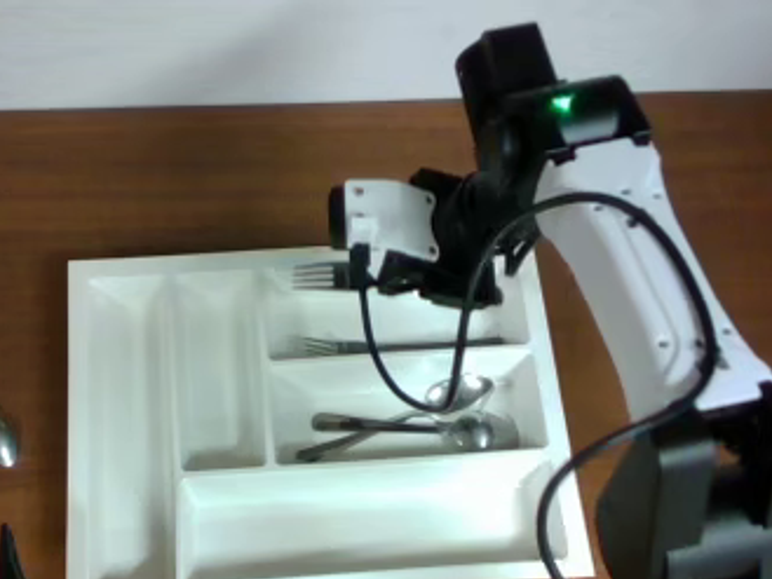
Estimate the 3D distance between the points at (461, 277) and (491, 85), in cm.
13.9
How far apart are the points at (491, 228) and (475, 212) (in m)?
0.016
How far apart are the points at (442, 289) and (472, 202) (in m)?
0.066
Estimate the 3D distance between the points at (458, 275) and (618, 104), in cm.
18.8
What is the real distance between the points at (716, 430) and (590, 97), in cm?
21.6
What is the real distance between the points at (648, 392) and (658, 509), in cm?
6.3
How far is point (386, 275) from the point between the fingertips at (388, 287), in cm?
2.7
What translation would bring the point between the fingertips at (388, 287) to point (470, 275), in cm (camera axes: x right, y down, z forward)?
5.2, 0.2, -8.9
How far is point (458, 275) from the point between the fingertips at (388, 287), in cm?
10.3
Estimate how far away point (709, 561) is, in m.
0.567
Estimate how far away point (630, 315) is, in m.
0.574
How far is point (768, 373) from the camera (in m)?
0.542
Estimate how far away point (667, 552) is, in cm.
55.5
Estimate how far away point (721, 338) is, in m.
0.553
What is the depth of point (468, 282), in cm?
79.2
